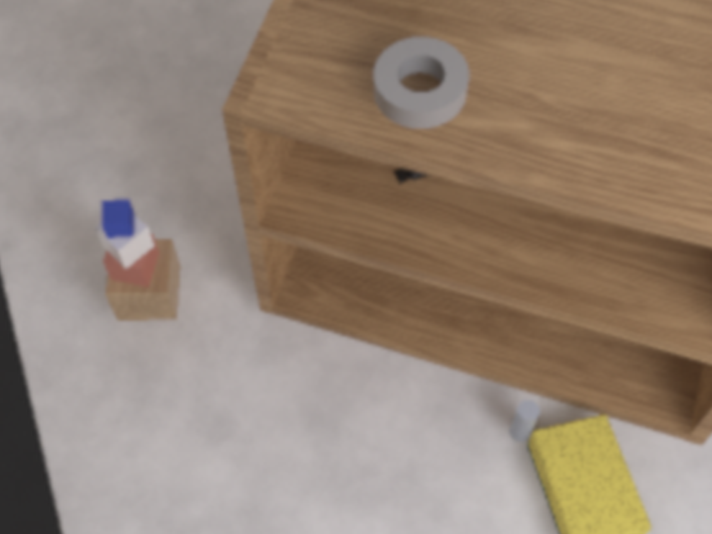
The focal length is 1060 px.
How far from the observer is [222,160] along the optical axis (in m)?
1.094

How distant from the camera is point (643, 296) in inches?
32.76

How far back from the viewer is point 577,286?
83.6cm

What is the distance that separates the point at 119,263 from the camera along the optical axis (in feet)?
3.049

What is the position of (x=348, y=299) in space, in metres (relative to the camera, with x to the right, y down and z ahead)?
(-0.008, 0.030, 1.004)

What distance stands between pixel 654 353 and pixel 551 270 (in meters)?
0.192

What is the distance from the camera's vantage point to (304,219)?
0.864 m

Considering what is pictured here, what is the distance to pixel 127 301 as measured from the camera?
97.0 centimetres

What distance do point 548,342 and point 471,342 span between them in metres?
0.068

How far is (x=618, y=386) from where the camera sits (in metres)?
0.965

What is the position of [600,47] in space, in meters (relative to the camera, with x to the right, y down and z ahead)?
(0.166, -0.151, 0.747)

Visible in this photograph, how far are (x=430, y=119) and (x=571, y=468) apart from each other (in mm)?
356

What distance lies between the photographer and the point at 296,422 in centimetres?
96.2

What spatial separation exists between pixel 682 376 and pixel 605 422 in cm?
9.3
